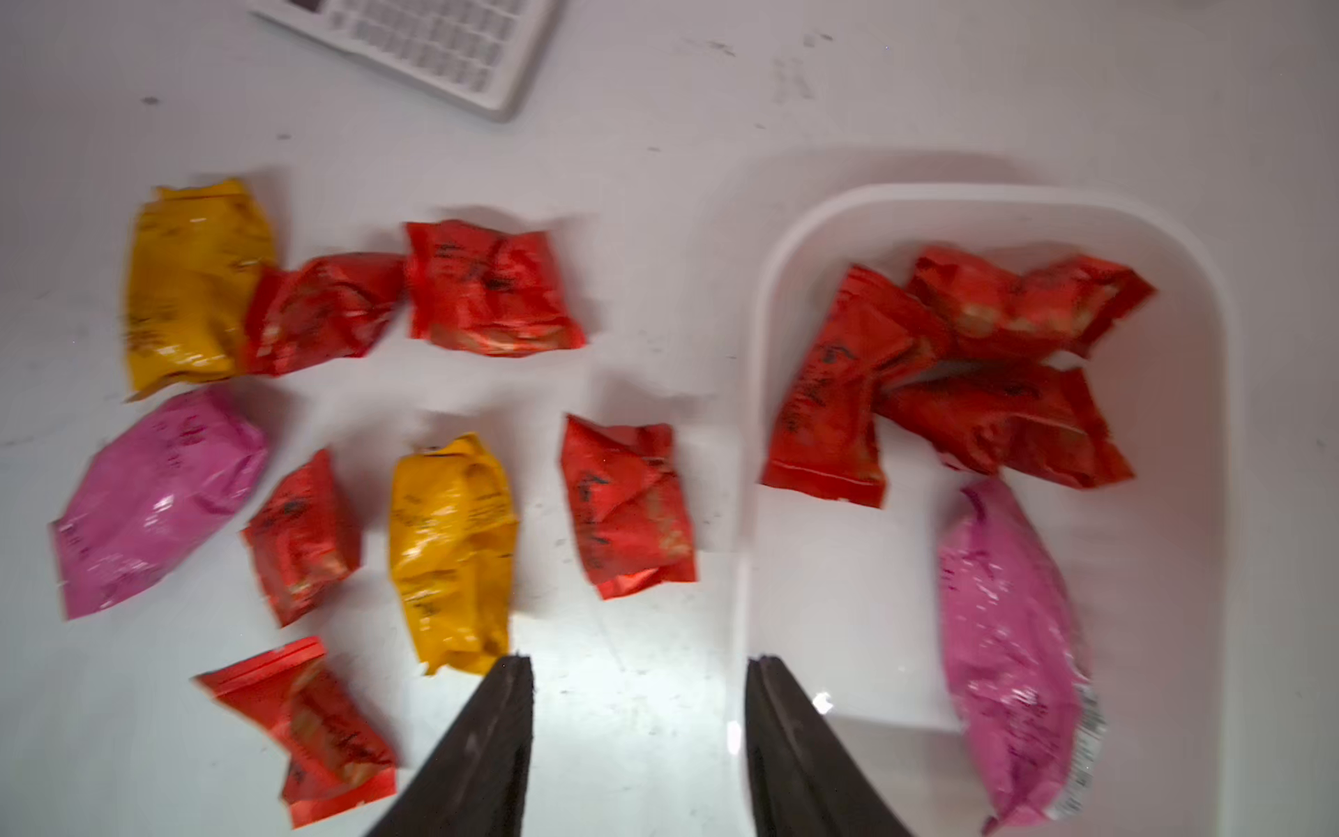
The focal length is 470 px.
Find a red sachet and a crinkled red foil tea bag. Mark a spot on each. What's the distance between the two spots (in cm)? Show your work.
Red sachet: pixel (485, 283), depth ≈ 22.7 cm
Crinkled red foil tea bag: pixel (304, 536), depth ≈ 21.4 cm
Offset across the image ≈ 13.6 cm
Depth offset = 22.7 - 21.4 = 1.3 cm
Distance = √(offset across the image² + depth offset²) = √(13.6² + 1.3²) = 13.7 cm
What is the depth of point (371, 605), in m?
0.246
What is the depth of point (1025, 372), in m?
0.208
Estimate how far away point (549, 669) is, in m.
0.238
